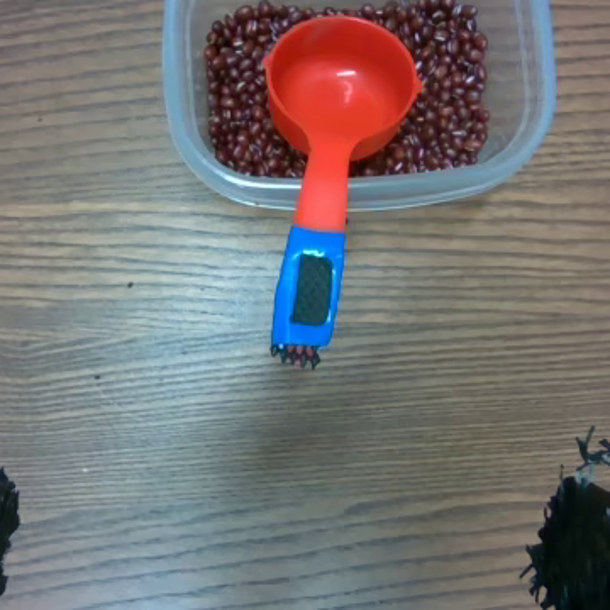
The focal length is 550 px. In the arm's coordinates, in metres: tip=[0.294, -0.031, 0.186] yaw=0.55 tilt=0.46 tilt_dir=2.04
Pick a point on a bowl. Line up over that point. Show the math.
Bowl: at (521, 102)
Spot straight below the gripper: (272, 379)
Gap right in the picture ≈ 0.105 m
Gap up in the picture ≈ 0.125 m
Picture right, in the arm's axes = (cos(yaw), sin(yaw)) = (cos(0.55), sin(0.55)) = (0.853, 0.523)
Picture up, in the arm's axes = (-sin(yaw), cos(yaw)) = (-0.523, 0.853)
Move = gap right * picture right + gap up * picture up = 0.105 * (0.853, 0.523) + 0.125 * (-0.523, 0.853) = (0.024, 0.162) m
Goal = tip + move = (0.294, -0.031) + (0.024, 0.162) = (0.318, 0.131) m
Length of the move = sqrt(0.024^2 + 0.162^2) = 0.164 m
Already lined up (within 0.02 m)? 0.164 >= 0.02, so no
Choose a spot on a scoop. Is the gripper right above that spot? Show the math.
Scoop: at (344, 85)
Spot straight below the gripper: (272, 379)
Gap right in the picture ≈ 0.033 m
Gap up in the picture ≈ 0.142 m
Picture right, in the arm's axes = (cos(yaw), sin(yaw)) = (cos(0.55), sin(0.55)) = (0.853, 0.523)
Picture up, in the arm's axes = (-sin(yaw), cos(yaw)) = (-0.523, 0.853)
Move = gap right * picture right + gap up * picture up = 0.033 * (0.853, 0.523) + 0.142 * (-0.523, 0.853) = (-0.046, 0.138) m
Goal = tip + move = (0.294, -0.031) + (-0.046, 0.138) = (0.248, 0.107) m
Length of the move = sqrt((-0.046)^2 + 0.138^2) = 0.145 m
Lined up (within 0.02 m)? 0.145 >= 0.02, so no
